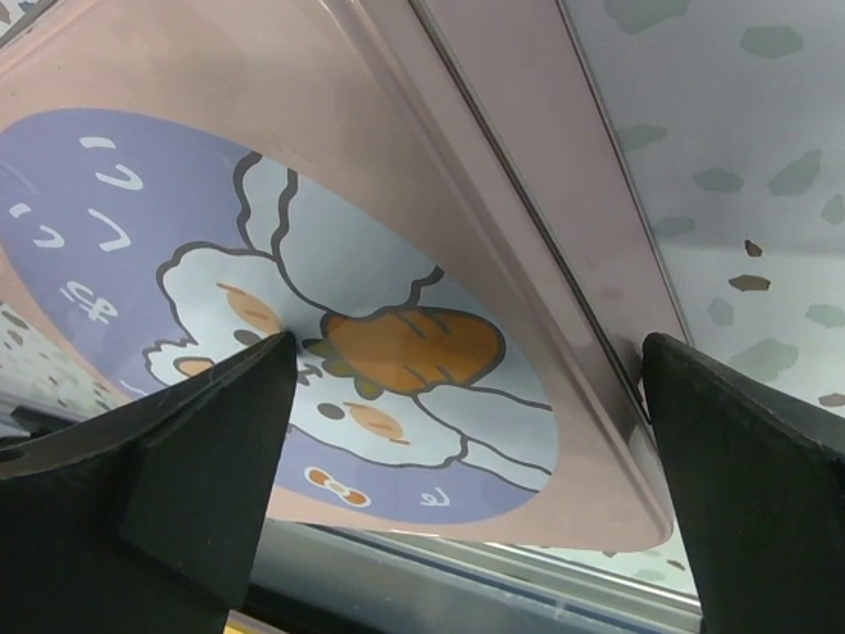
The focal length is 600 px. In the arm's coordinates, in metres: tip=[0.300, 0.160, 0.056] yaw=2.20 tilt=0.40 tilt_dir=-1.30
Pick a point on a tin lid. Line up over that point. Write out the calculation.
Tin lid: pixel (233, 148)
Spot straight below the gripper: (467, 349)
Gap right in the picture ≈ -0.037 m
Gap up in the picture ≈ 0.059 m
Picture right, in the arm's axes = (cos(yaw), sin(yaw)) = (cos(2.20), sin(2.20)) = (-0.589, 0.808)
Picture up, in the arm's axes = (-sin(yaw), cos(yaw)) = (-0.808, -0.589)
Move = gap right × picture right + gap up × picture up = -0.037 × (-0.589, 0.808) + 0.059 × (-0.808, -0.589) = (-0.026, -0.065) m
Target = tip + move = (0.300, 0.160) + (-0.026, -0.065) = (0.274, 0.095) m
Distance to move = √((-0.026)² + (-0.065)²) = 0.070 m
Lined up to begin with (within 0.02 m)? 0.070 ≥ 0.02, so no
